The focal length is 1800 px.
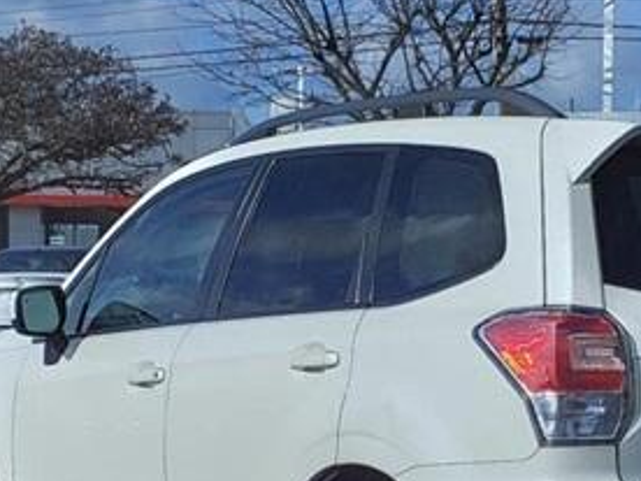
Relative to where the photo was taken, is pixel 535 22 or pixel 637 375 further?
pixel 535 22

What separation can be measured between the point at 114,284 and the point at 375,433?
1.93 m

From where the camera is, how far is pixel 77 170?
64.8 feet

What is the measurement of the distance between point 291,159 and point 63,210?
45.7 meters

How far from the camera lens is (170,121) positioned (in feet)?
63.4

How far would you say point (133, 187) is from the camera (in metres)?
21.7

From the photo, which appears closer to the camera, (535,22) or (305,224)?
(305,224)

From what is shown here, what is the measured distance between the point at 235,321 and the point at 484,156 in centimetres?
112

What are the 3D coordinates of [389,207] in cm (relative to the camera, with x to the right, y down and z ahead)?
(21, -10, 554)

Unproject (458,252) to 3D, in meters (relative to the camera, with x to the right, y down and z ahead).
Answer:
(0.40, 0.03, 5.16)

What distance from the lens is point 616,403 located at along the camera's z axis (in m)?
4.64

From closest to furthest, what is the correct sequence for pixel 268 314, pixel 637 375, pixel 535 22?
pixel 637 375 < pixel 268 314 < pixel 535 22

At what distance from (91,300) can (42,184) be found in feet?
40.9

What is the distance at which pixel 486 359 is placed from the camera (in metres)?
4.81

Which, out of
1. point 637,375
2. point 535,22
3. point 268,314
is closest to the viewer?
point 637,375

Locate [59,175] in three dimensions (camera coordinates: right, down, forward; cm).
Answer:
(-282, -70, 1990)

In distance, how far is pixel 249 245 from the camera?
239 inches

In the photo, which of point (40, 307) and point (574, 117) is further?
point (40, 307)

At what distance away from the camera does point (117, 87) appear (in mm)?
18673

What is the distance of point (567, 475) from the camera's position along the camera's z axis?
461 cm

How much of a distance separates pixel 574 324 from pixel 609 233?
34 centimetres

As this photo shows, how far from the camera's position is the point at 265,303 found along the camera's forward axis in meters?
5.85

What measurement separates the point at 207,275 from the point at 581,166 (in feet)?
5.53
